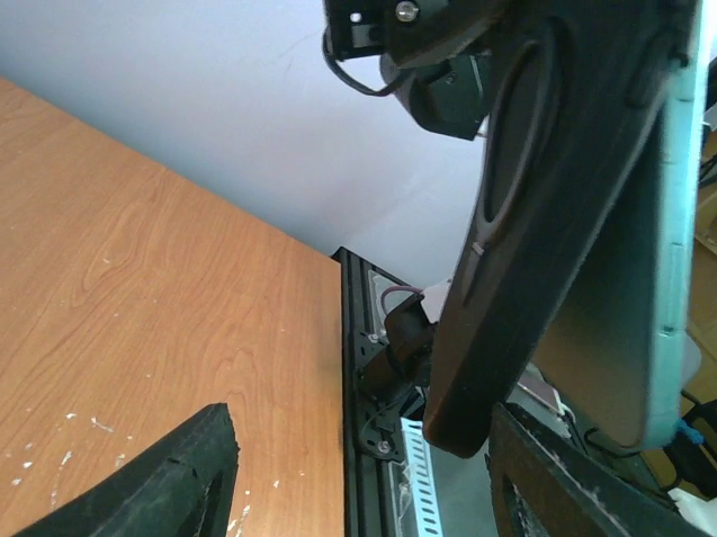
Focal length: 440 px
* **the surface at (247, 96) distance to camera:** 662 mm
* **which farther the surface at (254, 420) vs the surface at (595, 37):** the surface at (254, 420)
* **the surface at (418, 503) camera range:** 504 mm
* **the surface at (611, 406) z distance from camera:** 97 mm
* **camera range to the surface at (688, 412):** 2632 mm
